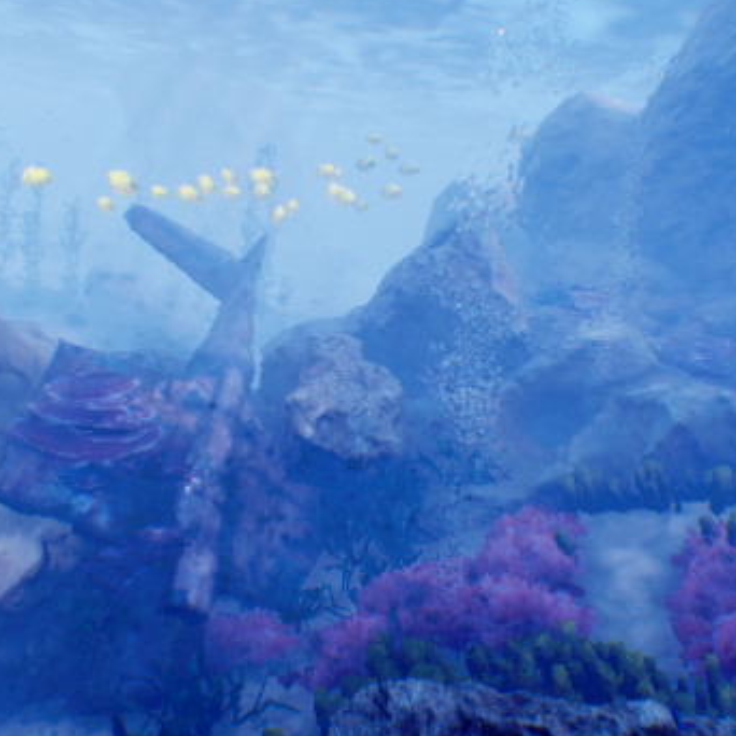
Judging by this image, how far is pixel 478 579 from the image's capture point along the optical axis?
759 centimetres

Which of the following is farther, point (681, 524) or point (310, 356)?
point (310, 356)

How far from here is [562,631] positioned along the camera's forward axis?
6389 mm

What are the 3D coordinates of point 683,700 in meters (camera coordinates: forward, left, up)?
(5.41, -2.41, -2.52)

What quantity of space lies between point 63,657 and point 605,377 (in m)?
9.55

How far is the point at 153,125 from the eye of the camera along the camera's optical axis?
44.3 metres

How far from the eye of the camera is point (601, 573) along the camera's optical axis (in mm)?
8161

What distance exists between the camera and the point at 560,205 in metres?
17.2

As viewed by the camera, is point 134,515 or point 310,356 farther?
point 310,356

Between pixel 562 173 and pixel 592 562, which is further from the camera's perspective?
pixel 562 173

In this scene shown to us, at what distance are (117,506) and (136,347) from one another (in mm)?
5528

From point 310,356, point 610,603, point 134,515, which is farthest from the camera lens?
point 310,356

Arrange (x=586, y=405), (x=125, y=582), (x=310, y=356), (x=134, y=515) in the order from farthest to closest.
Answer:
1. (x=586, y=405)
2. (x=310, y=356)
3. (x=134, y=515)
4. (x=125, y=582)

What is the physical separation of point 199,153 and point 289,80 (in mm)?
7182

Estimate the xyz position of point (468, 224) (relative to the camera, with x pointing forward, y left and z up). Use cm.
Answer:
(1388, -204, 295)

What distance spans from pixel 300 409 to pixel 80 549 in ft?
11.1

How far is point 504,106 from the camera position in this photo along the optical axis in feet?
138

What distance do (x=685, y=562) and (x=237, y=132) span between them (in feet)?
134

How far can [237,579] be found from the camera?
9.51m

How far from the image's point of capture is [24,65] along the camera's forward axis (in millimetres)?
46887

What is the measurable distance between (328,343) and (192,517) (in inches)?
165

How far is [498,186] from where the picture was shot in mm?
22384

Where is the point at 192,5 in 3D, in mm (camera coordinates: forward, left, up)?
(27837, 7296, 15141)
